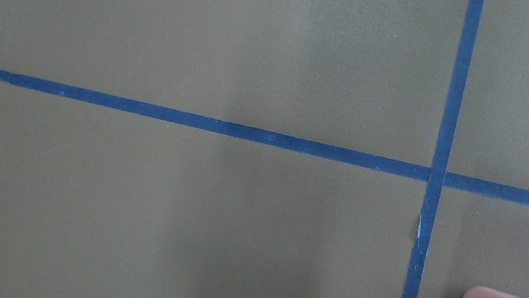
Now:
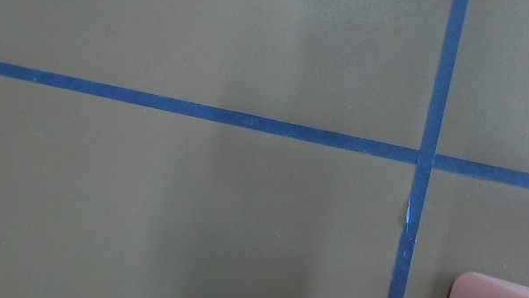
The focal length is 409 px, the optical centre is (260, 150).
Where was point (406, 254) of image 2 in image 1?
[417, 267]
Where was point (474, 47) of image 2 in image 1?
[484, 70]
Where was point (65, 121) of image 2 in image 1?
[90, 134]
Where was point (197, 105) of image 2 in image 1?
[218, 120]
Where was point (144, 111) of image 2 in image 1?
[167, 125]
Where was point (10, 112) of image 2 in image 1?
[37, 124]
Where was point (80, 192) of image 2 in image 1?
[103, 202]
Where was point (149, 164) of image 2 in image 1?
[170, 176]
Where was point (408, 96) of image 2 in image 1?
[420, 116]
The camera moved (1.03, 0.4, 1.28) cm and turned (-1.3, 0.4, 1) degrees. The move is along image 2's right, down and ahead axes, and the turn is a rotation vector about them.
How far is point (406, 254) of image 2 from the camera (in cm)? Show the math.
In image 1: (417, 267)
Lens distortion: small
With the camera's turn undone = (417, 267) rotated by (1.3, -0.4, -1) degrees = (415, 254)
Shift in x = 415 - 406 = 9 px, too small to triangulate
Estimated depth: about 26.9 cm
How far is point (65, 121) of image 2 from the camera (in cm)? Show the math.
In image 1: (90, 134)
Lens distortion: small
With the camera's turn undone = (90, 134) rotated by (1.3, -0.4, -1) degrees = (86, 128)
Shift in x = 86 - 65 = 21 px
Pixels from centre = 86 - 260 = -174 px
Depth = (focal length * move right - pixels from centre * move ahead) / shift = (409 * 1.03 - (-174) * 1.28) / 21 = (421.27 - (-222.72)) / 21 = 643.99 / 21 = 30.7 cm
